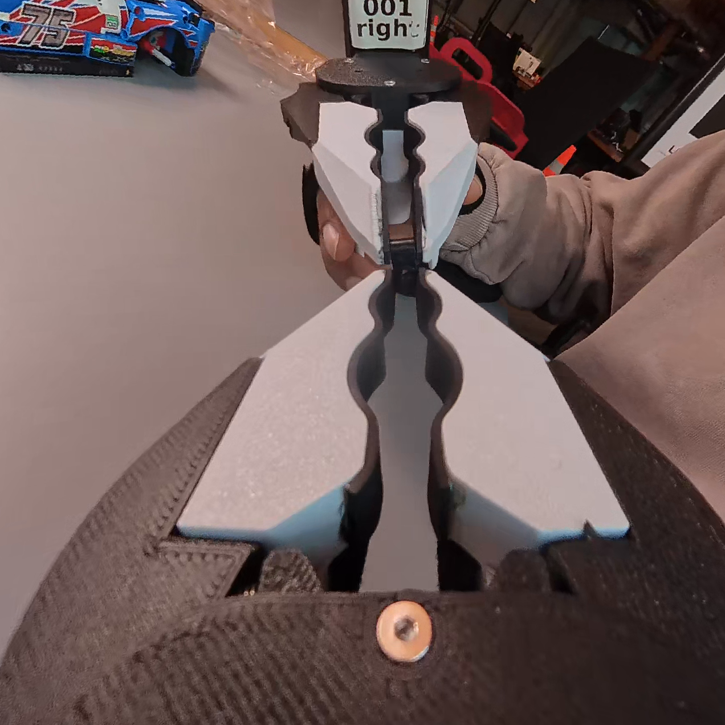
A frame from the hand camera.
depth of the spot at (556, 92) 1173mm
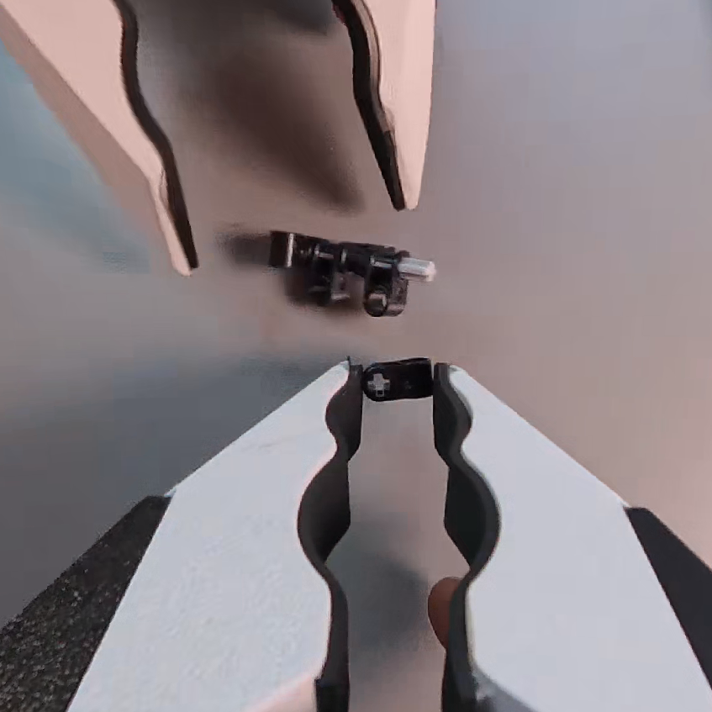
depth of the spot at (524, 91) 182mm
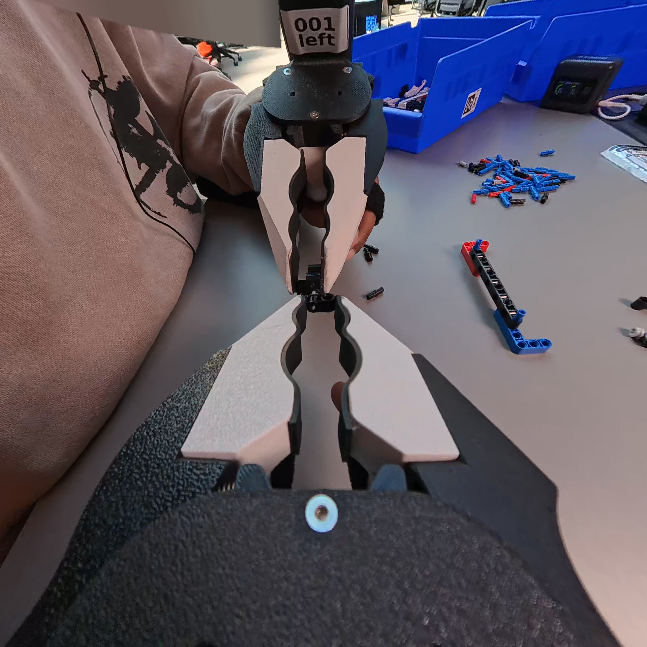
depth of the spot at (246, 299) 250mm
